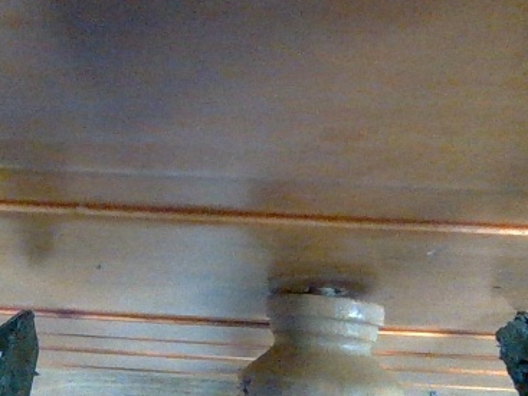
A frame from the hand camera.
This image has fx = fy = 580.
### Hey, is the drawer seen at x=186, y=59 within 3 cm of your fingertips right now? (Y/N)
N

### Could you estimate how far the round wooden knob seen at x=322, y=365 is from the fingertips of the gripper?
about 2.0 cm

